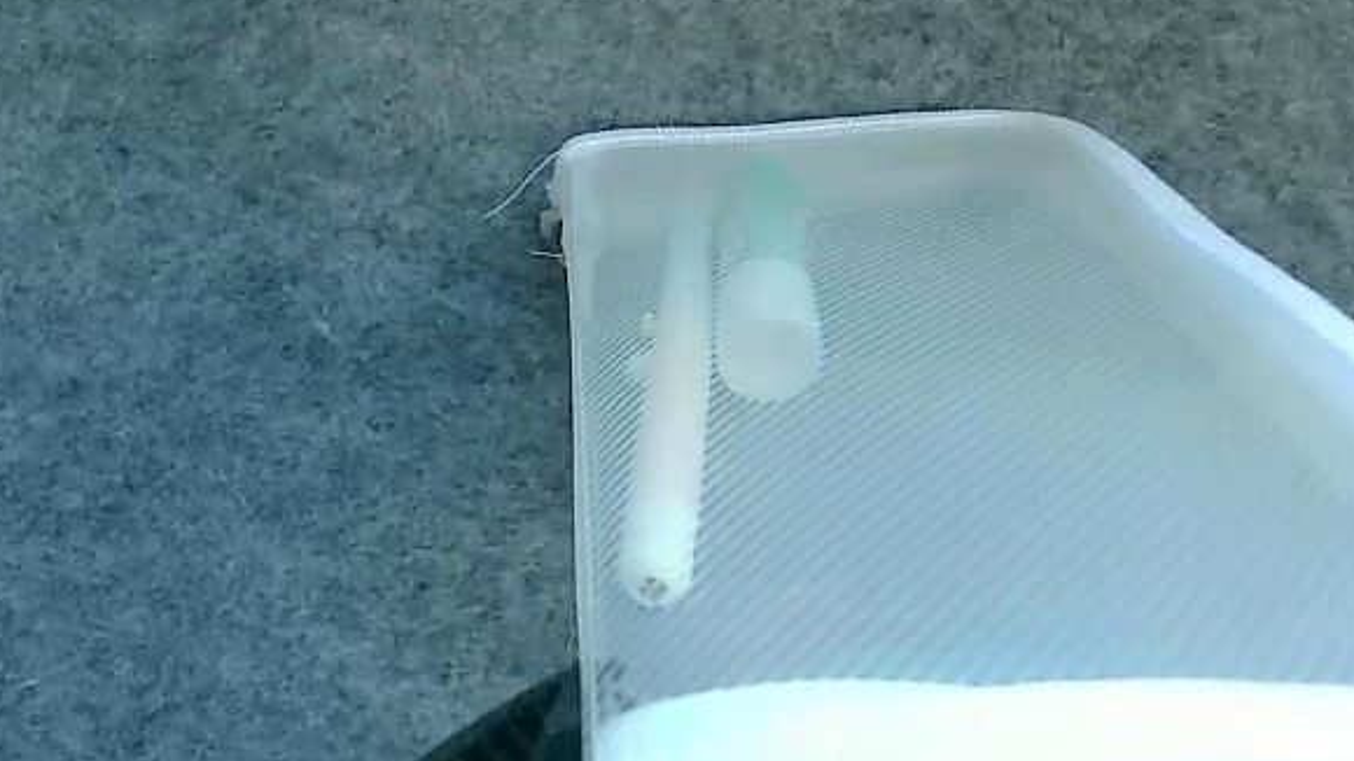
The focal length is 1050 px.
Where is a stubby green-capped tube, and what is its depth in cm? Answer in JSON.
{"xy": [764, 299], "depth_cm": 27.3}
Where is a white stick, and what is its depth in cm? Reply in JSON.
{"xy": [671, 414], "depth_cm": 25.4}
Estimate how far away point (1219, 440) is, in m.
0.252
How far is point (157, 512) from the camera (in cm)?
30.2
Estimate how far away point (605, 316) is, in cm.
28.0
